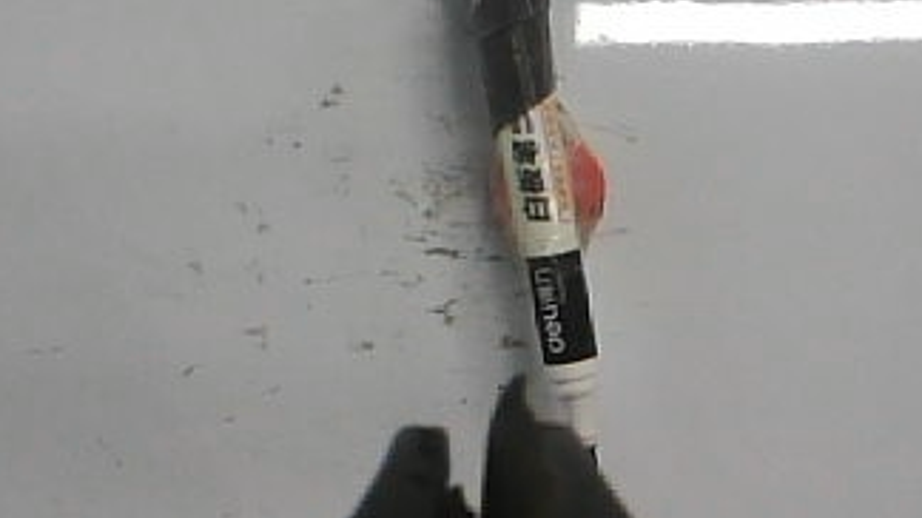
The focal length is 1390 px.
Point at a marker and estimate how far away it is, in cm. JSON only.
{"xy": [550, 172], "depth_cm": 34.5}
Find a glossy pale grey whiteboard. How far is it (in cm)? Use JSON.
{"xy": [29, 129], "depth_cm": 36.7}
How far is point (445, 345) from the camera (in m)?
0.375
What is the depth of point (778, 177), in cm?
37.1
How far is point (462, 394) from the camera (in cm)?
37.7
